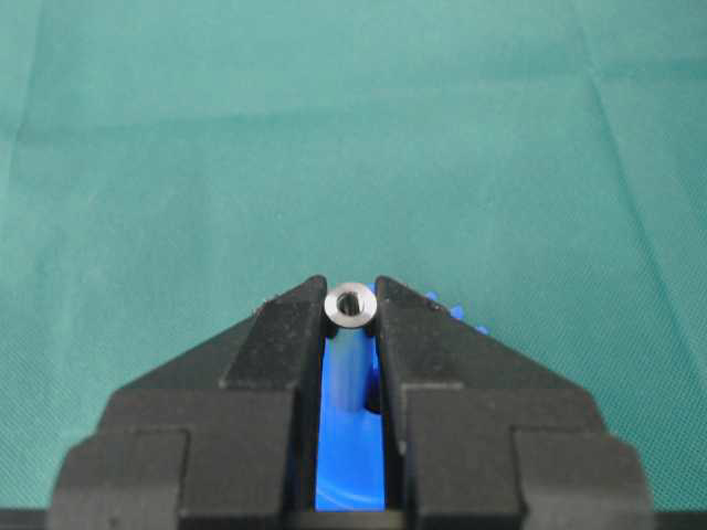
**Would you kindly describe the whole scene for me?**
A creased green cloth fills most of the background. A shiny, silvery tube-like piece with a hole in its end sits between two dark fingers, and a bright blue object lies behind and below it.

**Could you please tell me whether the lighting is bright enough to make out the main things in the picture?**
Yes, the lighting is even and bright enough to see the main things clearly.

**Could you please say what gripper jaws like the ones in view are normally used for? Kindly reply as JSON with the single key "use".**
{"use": "grasping and holding objects"}

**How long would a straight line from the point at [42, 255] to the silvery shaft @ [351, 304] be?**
17.5 cm

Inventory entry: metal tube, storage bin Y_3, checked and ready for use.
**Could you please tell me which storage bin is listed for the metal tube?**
Bin Y_3

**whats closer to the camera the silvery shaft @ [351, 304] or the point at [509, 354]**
The point at [509, 354]

